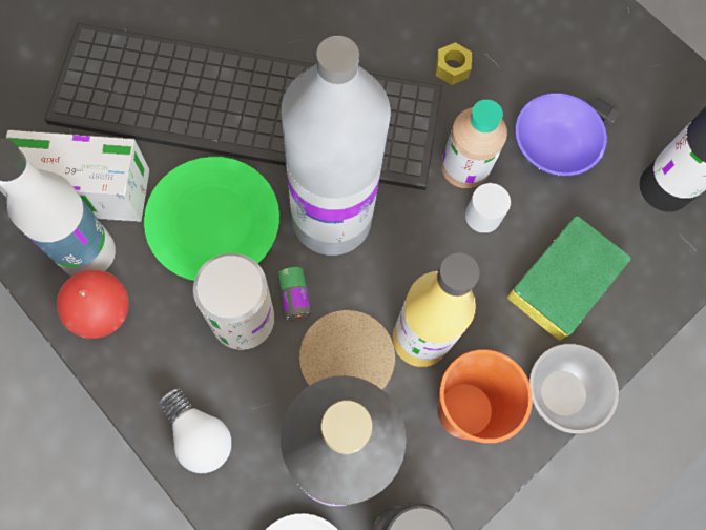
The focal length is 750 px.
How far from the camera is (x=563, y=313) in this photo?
2.513 feet

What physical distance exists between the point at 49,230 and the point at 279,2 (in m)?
0.421

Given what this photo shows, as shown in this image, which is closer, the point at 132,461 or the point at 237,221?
the point at 237,221

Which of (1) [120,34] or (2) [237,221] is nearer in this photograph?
(2) [237,221]

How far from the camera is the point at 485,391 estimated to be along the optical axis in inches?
29.94

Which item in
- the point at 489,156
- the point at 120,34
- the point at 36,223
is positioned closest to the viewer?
the point at 36,223

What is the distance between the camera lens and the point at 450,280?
564mm

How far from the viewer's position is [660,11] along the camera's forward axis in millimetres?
1744

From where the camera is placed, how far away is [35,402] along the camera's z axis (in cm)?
140.9

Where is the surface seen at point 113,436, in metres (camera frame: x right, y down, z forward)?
(-0.448, 0.322, 1.396)

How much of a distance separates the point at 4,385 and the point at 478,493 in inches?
40.89

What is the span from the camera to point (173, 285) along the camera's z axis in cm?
79.3

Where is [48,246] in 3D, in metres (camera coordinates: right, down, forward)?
(-0.283, -0.017, 0.693)

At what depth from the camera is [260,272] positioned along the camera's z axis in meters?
0.674

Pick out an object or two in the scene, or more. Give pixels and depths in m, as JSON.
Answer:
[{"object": "battery", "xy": [294, 293], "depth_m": 0.768}, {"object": "cup", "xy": [484, 398], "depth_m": 0.765}, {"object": "coaster", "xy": [347, 348], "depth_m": 0.775}, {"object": "can", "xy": [234, 300], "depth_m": 0.664}]

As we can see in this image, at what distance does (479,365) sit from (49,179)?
0.423 m

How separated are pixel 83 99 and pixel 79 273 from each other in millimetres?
222

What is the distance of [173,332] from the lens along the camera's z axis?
0.777m
